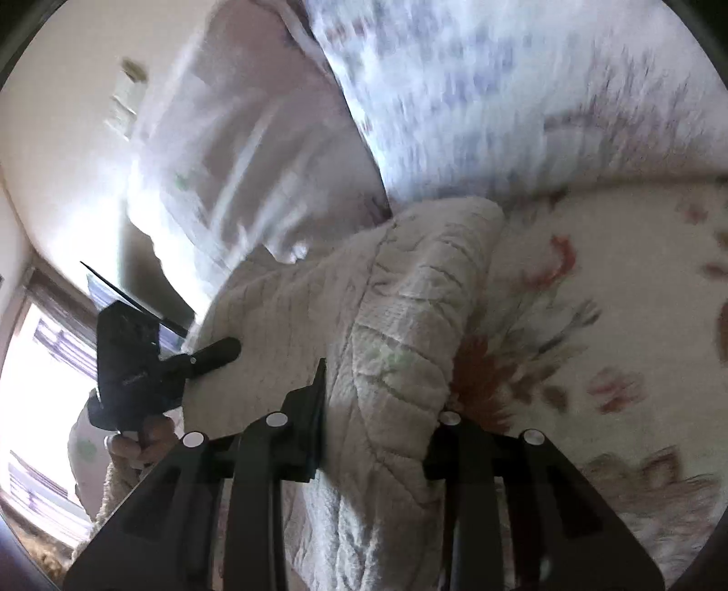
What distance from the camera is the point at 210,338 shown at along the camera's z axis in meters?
0.20

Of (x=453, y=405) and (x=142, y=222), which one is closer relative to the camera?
(x=453, y=405)

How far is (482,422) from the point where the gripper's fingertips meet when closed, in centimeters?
7.1

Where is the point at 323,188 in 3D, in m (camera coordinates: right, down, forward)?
(-0.039, -0.104, 0.256)

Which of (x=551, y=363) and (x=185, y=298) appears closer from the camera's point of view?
(x=551, y=363)

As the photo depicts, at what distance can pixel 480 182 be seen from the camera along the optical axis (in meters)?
0.17

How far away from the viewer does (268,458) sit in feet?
0.20

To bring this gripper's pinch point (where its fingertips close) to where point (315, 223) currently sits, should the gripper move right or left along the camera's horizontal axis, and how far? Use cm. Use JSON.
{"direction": "left", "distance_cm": 5.0}

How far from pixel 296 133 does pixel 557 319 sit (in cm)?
26.0

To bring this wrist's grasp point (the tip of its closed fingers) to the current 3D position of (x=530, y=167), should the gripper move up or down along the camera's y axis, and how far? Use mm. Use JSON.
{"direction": "up", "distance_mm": 120}

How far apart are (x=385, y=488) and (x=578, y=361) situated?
116 mm

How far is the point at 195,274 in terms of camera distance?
0.37 metres

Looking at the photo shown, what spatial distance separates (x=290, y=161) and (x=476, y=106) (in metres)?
0.18

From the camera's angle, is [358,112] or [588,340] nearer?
[588,340]

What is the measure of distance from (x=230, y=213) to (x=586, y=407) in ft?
1.15

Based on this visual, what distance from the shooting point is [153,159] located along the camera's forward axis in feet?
0.83

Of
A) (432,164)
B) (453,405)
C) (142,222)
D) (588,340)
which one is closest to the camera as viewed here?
(588,340)

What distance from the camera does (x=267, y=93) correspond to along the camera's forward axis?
0.662ft

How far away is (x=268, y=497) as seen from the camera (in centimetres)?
4.8

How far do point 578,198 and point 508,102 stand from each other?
89mm

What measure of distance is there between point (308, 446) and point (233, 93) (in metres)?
0.29

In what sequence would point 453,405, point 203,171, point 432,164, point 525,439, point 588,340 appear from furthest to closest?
1. point 203,171
2. point 432,164
3. point 453,405
4. point 588,340
5. point 525,439

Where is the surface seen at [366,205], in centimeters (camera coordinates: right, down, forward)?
(0.2, -8.8, 26.4)

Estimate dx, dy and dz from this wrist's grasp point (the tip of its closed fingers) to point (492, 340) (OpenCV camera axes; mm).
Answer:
(75, -10, 22)

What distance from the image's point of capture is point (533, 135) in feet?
0.41

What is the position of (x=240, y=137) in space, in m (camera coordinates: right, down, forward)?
(-0.123, -0.158, 0.228)

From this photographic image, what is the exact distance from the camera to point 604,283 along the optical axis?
0.12 metres
